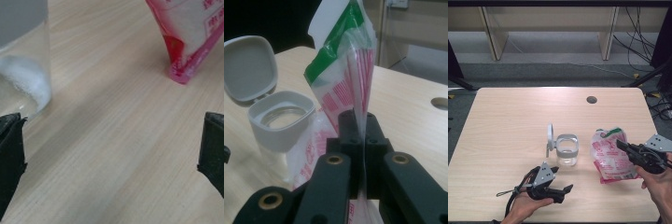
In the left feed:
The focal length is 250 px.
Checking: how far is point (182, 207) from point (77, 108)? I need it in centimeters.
~9.4 cm

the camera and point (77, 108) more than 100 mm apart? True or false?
true

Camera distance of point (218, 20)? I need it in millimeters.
~181 mm

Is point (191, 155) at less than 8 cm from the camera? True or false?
false

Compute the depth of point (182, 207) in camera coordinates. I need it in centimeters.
~14.5 cm

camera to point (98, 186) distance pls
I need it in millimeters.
~145 mm

